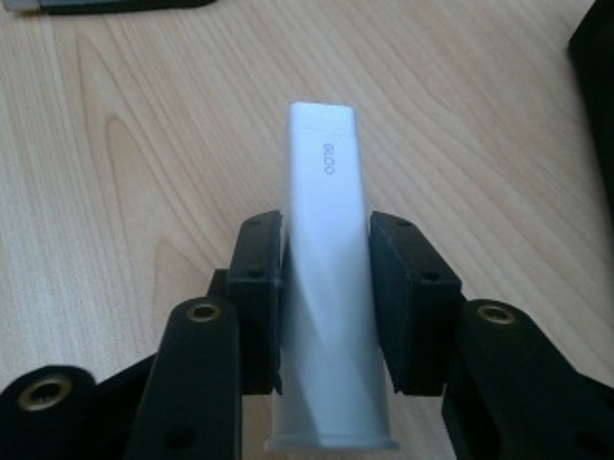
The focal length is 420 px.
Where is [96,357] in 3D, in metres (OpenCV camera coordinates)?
(-0.061, 0.037, 0.117)

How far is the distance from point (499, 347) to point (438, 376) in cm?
1.9

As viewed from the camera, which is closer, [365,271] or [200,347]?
[200,347]

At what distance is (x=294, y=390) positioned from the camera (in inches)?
3.31

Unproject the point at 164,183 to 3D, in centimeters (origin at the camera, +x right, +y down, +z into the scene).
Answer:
(-5.1, -1.7, 14.6)

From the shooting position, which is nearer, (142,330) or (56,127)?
(142,330)

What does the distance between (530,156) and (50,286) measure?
0.601 ft

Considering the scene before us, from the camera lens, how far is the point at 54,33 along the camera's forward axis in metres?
0.17

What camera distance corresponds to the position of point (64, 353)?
117mm

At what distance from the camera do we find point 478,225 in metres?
0.15

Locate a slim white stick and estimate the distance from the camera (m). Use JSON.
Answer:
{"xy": [329, 288], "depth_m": 0.094}

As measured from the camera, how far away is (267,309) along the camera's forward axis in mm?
76

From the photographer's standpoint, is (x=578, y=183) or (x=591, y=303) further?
(x=578, y=183)

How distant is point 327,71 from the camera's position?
182 millimetres

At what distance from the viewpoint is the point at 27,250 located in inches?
5.07

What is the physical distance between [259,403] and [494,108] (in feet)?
0.51

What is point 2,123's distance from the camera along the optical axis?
14.9cm

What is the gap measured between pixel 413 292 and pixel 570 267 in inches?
4.18
